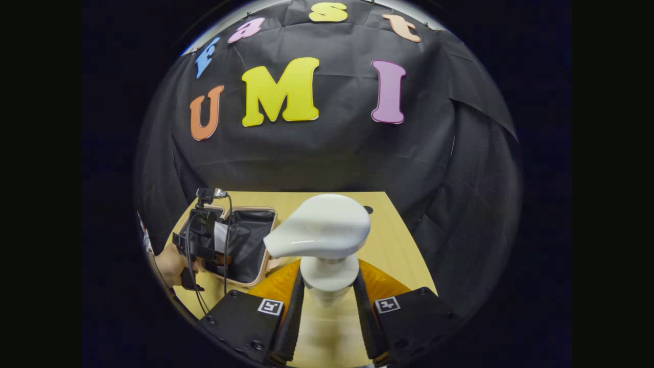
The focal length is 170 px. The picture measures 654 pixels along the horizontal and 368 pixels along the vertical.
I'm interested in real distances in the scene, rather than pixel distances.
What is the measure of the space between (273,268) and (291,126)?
588 mm

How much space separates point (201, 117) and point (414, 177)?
121.1 cm

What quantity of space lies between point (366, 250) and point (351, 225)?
0.469 meters

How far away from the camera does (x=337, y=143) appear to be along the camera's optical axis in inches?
25.25

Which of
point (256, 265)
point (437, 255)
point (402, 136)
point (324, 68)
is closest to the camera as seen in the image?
point (256, 265)

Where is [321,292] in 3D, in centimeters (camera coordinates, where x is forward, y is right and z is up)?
(10.1, -0.6, -9.3)

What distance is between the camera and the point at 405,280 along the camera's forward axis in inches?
14.35

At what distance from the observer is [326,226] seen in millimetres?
77

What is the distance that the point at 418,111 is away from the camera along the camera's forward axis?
0.587 metres

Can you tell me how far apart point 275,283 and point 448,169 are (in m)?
1.002

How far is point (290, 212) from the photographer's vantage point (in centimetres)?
64.1

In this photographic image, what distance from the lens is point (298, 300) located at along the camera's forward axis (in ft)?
0.256

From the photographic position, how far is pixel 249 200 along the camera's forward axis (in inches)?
28.18

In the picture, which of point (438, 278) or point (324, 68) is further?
point (438, 278)

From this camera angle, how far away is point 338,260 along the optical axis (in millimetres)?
101

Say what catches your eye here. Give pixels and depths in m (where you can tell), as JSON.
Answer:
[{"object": "suitcase", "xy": [265, 240]}, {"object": "white pump bottle", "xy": [319, 225], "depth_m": 0.077}]

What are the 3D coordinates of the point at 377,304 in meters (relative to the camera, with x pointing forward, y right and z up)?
(0.063, 0.027, -0.073)

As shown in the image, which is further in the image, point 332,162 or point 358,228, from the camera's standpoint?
point 332,162
